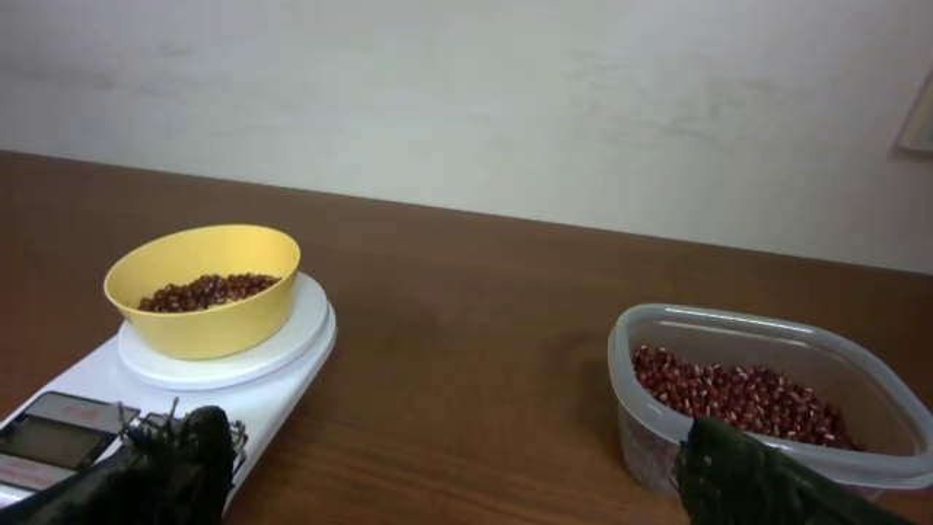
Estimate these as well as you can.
axial distance tip to the pale yellow bowl at (215,333): 17.3 cm
axial distance tip to the scale at (60,432): 13.4 cm
the pale yellow bowl at (215,333) left/right of gripper: left
L/R offset to the scale at (60,432): 23.6 cm to the left
